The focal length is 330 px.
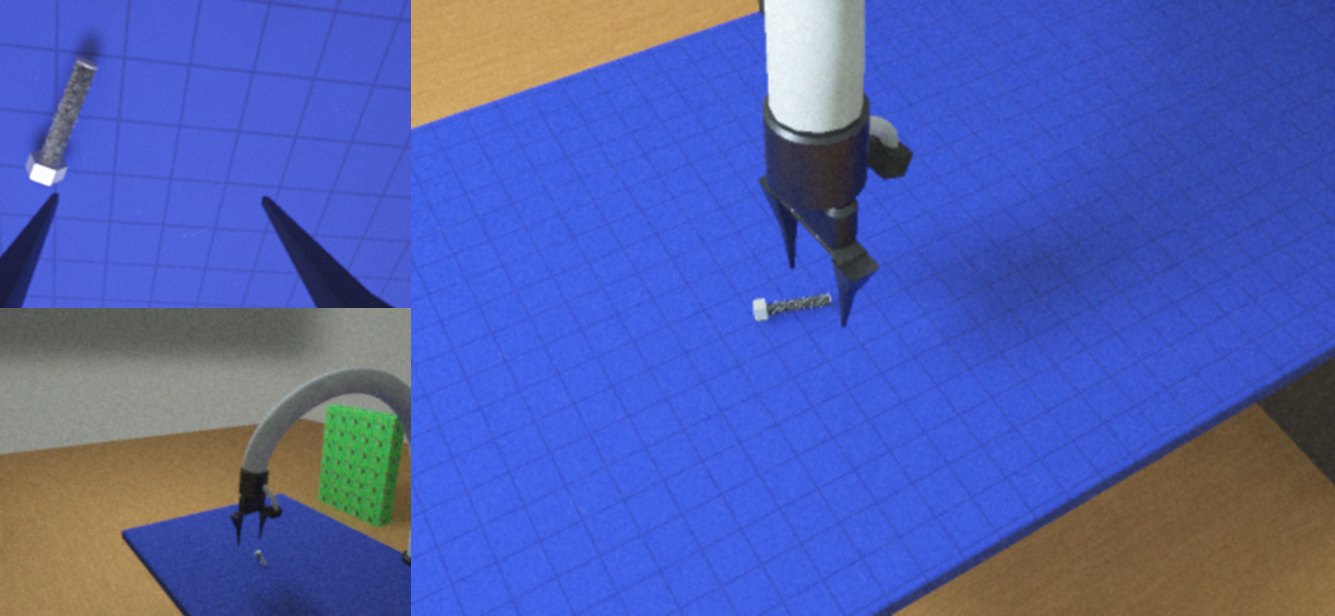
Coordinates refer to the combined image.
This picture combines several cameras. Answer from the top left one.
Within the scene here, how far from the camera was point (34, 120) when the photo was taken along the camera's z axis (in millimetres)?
171

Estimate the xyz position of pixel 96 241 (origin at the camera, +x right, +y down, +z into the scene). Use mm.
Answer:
(-73, 58, 215)

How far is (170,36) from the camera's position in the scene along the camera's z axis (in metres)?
0.168

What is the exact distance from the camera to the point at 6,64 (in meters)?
0.155

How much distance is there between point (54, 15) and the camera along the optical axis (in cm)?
15.1

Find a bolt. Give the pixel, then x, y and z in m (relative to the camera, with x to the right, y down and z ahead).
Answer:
[62,126], at (-0.075, -0.014, 0.162)

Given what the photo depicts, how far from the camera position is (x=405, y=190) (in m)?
0.245

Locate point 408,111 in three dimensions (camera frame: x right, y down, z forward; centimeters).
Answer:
(11.5, -2.6, 21.8)

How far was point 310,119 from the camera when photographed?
20.6cm

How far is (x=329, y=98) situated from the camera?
203 millimetres

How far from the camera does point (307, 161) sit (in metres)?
0.220
